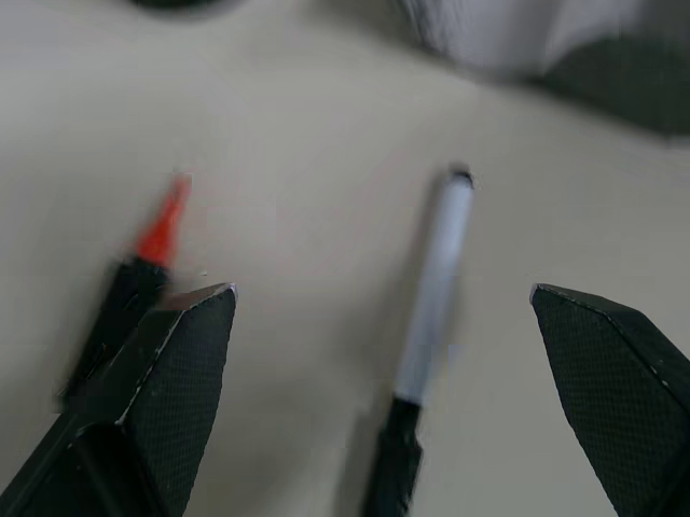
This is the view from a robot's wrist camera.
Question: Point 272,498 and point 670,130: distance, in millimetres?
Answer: It's about 170 mm.

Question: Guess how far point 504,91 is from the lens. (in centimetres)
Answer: It's 14.5 cm away.

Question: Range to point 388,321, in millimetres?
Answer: The camera is 125 mm from point 388,321.

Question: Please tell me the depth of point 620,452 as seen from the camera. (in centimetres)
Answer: Maybe 7.0 cm.

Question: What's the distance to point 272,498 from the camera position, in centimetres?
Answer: About 10.8 cm from the camera.

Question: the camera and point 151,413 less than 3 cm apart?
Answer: no

